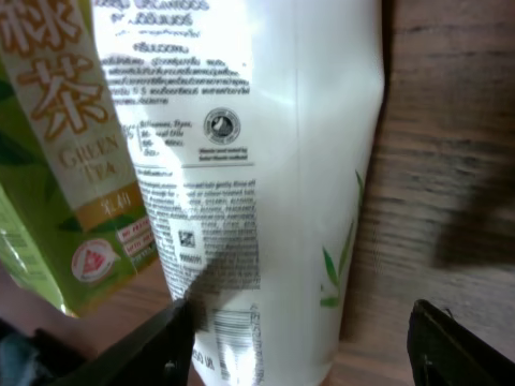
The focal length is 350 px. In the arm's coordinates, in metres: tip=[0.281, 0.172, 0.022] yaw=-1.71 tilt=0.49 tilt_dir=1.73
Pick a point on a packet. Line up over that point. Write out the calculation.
Packet: at (52, 194)
Where the gripper would land: (300, 317)
Gap right in the picture ≈ -0.079 m
Gap up in the picture ≈ 0.023 m
Picture right, in the arm's axes = (cos(yaw), sin(yaw)) = (cos(-1.71), sin(-1.71)) = (-0.139, -0.990)
Picture up, in the arm's axes = (-sin(yaw), cos(yaw)) = (0.990, -0.139)
Move = gap right * picture right + gap up * picture up = -0.079 * (-0.139, -0.990) + 0.023 * (0.990, -0.139) = (0.034, 0.075) m
Goal = tip + move = (0.281, 0.172) + (0.034, 0.075) = (0.315, 0.247) m
Distance to move = sqrt(0.034^2 + 0.075^2) = 0.082 m
Lined up before the move (within 0.02 m)? 0.082 >= 0.02, so no
